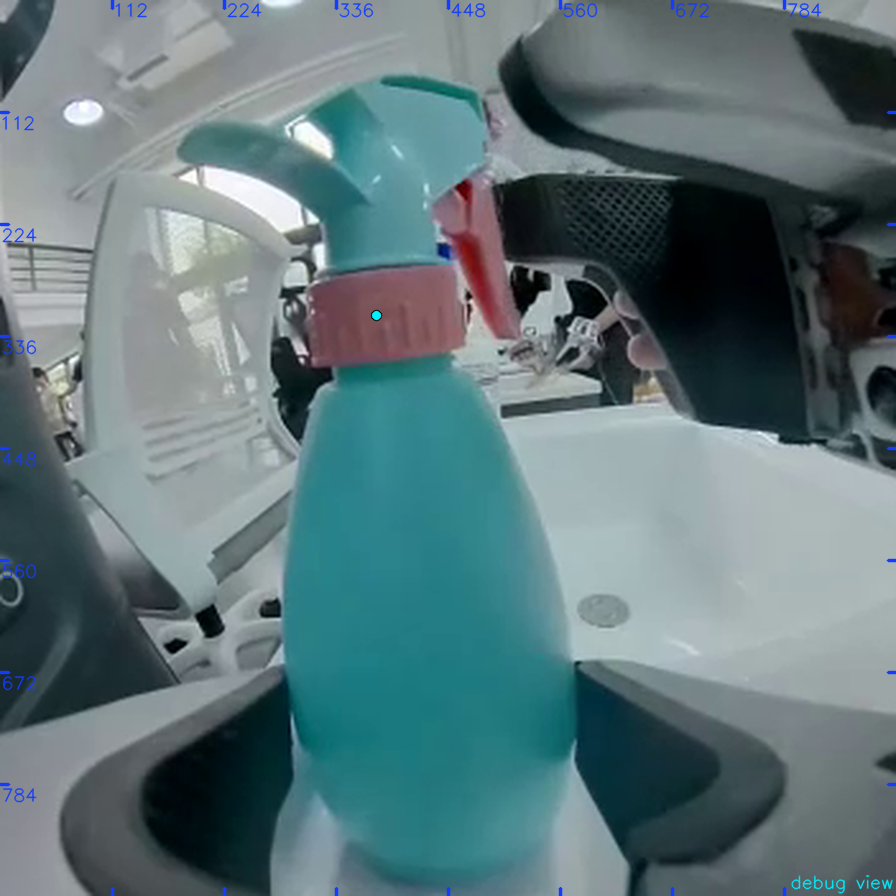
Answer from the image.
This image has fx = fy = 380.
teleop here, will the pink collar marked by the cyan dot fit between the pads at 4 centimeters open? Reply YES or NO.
YES
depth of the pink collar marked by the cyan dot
about 7.6 centimeters
